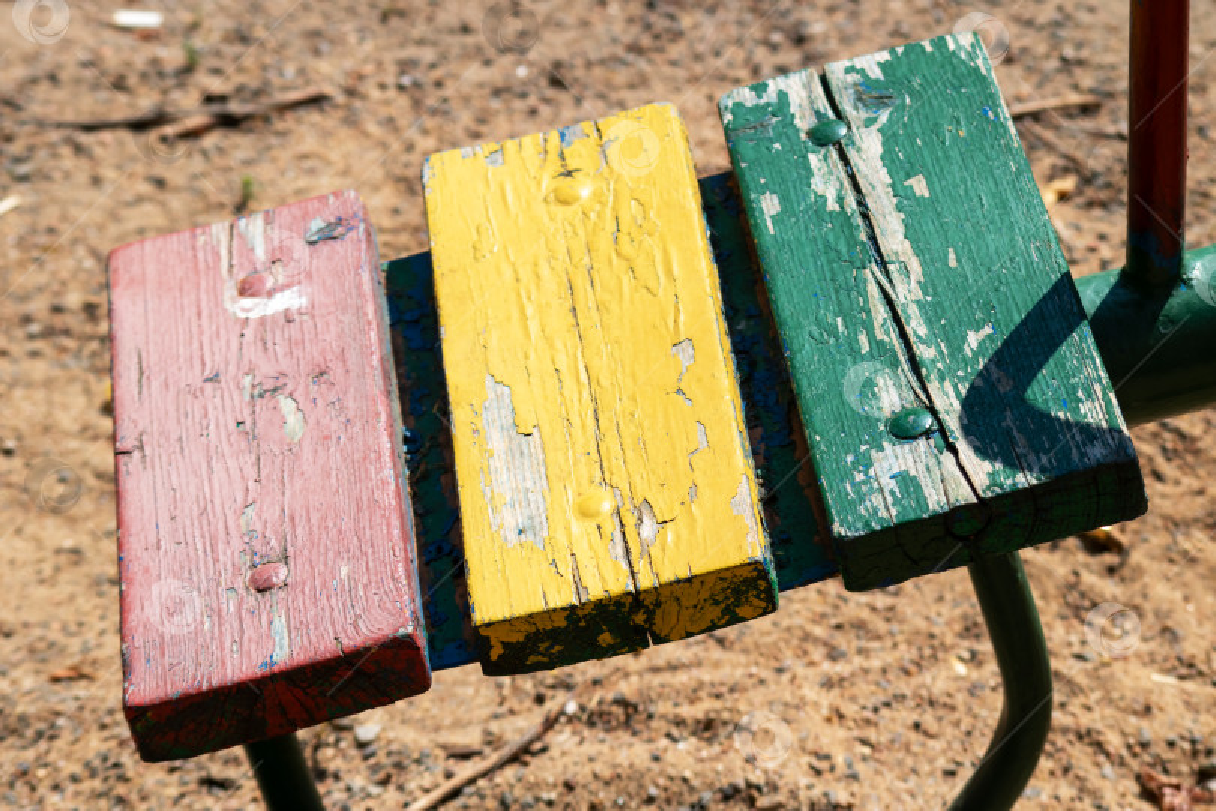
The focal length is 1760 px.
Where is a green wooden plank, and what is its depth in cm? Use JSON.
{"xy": [928, 314], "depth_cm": 67.5}
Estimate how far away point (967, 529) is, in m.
0.648
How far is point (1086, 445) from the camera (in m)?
0.640
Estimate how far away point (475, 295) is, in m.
0.717
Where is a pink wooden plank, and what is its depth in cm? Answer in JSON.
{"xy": [258, 479], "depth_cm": 68.7}
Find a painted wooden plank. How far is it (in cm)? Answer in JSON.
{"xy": [590, 394], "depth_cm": 68.3}
